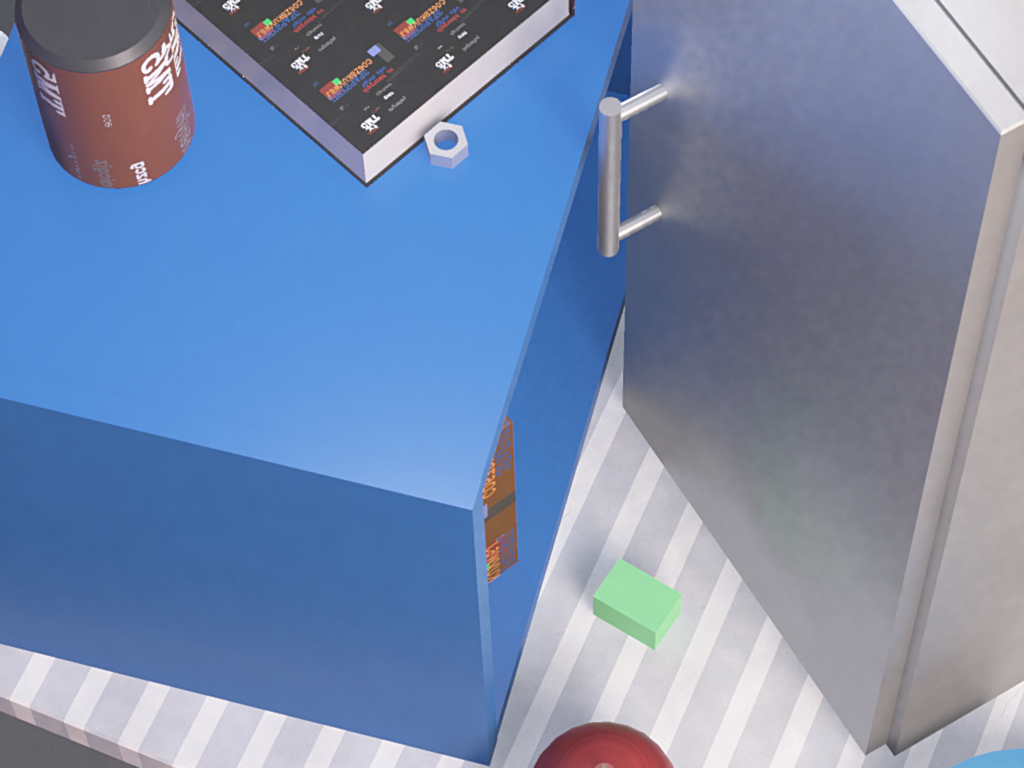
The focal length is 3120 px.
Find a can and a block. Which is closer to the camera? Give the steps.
Can: pixel (109, 86), depth ≈ 145.8 cm
Block: pixel (637, 604), depth ≈ 175.8 cm
Compare the depths: 145.8 < 175.8
Closer: can
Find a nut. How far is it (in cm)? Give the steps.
Pixel: (446, 135)
Edge pixels: (439, 123), (453, 167)
Span in the image = √((453 − 439)² + (167 − 123)²) = 46 px
Actual span ≈ 2.4 cm
Distance from the camera = focal length × actual span / span in the image = 3120 × 2.4 / 46 = 162.8 cm
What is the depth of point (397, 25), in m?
1.55
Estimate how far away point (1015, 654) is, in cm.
170.7
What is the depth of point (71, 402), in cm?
148.4
